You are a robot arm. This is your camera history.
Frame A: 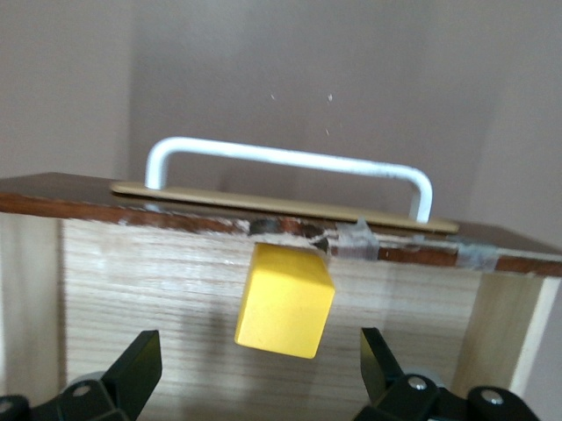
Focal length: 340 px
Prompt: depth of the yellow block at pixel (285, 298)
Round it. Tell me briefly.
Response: It's roughly 0.18 m from the lens.

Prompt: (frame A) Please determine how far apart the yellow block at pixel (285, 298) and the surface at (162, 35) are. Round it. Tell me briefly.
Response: Roughly 0.26 m.

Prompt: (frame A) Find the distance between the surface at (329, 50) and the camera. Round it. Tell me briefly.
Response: Depth: 0.31 m.

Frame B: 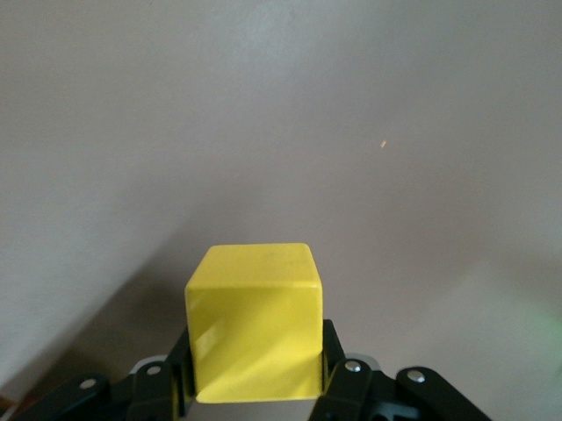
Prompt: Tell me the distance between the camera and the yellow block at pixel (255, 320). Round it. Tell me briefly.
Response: Maybe 0.13 m.

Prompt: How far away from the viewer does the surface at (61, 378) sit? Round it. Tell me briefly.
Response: Depth: 0.39 m.

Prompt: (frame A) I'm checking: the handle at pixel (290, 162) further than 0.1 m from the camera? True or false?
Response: true

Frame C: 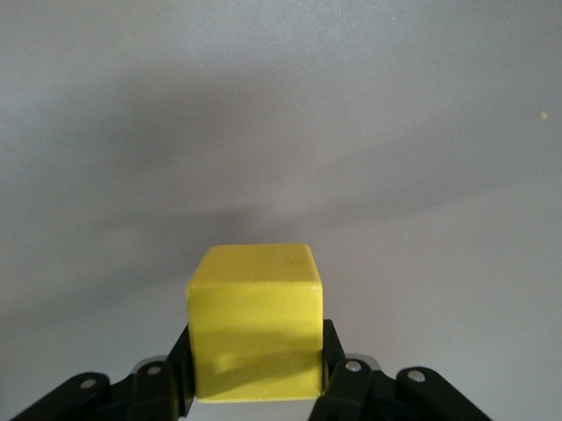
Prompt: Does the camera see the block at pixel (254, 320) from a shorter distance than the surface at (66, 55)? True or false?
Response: true

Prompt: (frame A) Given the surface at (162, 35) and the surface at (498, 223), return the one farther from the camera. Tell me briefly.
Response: The surface at (498, 223), it's more distant.

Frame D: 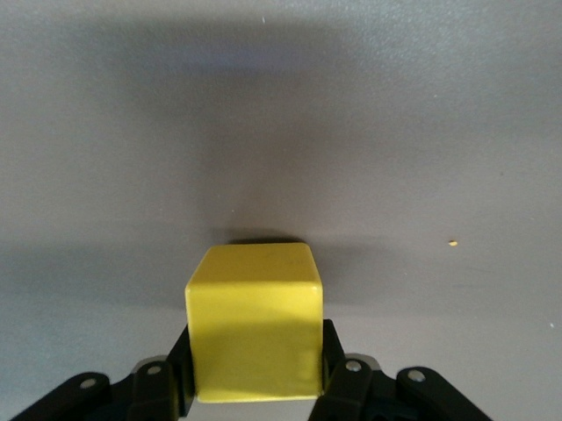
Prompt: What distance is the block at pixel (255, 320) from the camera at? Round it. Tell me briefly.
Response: Somewhere near 0.12 m.

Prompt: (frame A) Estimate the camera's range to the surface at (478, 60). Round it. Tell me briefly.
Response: It's roughly 0.32 m from the lens.

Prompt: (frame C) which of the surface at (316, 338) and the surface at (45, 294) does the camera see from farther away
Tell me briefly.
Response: Looks like the surface at (45, 294).

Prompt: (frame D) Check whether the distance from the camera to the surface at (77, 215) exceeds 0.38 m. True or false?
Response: false

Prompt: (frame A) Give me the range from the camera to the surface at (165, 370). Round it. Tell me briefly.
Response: Roughly 0.25 m from the viewpoint.

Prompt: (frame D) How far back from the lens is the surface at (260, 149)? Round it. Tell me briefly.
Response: It's roughly 0.15 m from the lens.

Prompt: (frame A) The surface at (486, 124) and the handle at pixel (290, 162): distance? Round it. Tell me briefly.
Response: Close to 0.25 m.

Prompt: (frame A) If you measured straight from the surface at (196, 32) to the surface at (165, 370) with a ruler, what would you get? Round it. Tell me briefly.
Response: Approximately 0.28 m.

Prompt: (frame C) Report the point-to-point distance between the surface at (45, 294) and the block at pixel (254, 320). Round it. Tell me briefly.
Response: About 0.23 m.

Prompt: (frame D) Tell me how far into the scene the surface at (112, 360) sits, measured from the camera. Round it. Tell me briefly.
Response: 0.22 m, roughly.

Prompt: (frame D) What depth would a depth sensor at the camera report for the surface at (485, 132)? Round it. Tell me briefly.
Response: Depth: 0.14 m.

